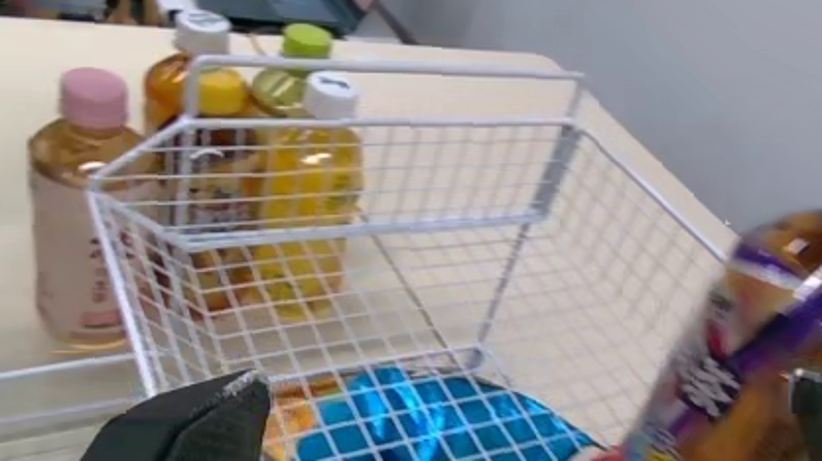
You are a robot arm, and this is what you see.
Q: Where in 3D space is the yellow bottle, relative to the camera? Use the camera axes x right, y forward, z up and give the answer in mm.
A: (-90, 437, 82)
